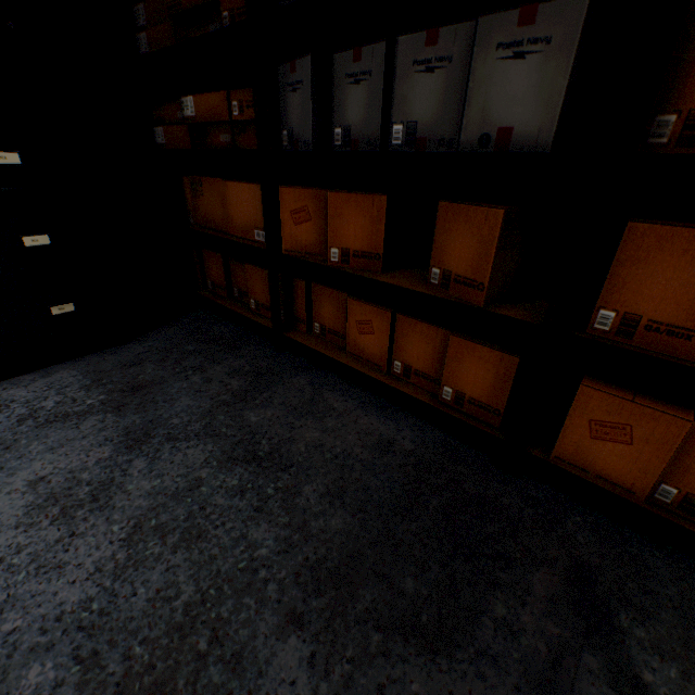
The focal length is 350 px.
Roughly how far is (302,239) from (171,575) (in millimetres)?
1264

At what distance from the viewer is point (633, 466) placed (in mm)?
940

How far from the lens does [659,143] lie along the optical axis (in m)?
0.73

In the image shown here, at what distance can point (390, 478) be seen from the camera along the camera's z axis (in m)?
1.15

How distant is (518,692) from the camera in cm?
69

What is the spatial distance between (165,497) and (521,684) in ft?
3.30

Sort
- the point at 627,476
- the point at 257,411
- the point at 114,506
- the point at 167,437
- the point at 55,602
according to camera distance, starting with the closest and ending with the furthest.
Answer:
the point at 55,602 → the point at 627,476 → the point at 114,506 → the point at 167,437 → the point at 257,411

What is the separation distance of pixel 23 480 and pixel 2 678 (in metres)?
0.59

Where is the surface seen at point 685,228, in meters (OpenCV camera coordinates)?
(0.72, -0.25, 0.74)

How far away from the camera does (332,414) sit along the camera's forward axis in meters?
1.44

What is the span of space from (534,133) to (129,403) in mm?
1684

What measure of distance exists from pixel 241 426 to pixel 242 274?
1.08m

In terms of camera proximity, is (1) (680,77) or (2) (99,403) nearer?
(1) (680,77)

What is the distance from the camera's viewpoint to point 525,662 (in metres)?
0.73

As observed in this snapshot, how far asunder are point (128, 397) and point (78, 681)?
1008 millimetres

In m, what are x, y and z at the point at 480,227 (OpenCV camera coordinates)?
(0.39, -0.35, 1.01)

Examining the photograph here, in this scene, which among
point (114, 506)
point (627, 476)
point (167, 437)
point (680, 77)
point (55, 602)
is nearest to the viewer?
point (680, 77)

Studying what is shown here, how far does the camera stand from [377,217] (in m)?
1.29

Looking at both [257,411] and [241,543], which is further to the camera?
[257,411]

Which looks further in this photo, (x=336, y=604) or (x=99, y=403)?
(x=99, y=403)

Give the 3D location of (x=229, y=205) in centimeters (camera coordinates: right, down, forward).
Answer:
(-63, -75, 185)

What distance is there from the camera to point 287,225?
5.05 ft

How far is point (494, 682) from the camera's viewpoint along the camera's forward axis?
2.31 ft
